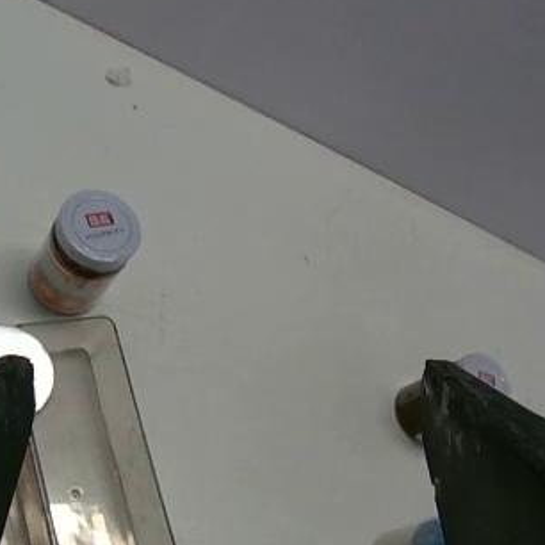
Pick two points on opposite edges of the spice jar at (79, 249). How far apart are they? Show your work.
Physical size ≈ 5.7 cm
Edge pixels: (50, 230), (116, 275)
Apparent size = sqrt((116 - 50)^2 + (275 - 230)^2) = 80 px
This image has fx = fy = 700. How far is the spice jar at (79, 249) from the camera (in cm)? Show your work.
Distance from the camera = focal length * physical size / apparent size = 700 * 5.7 / 80 = 49.9 cm
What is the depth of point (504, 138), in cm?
78.1
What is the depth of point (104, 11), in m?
0.710
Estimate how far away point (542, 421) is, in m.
0.106
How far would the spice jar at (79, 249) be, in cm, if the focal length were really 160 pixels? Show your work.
Distance from the camera = focal length * physical size / apparent size = 160 * 5.7 / 80 = 11.4 cm
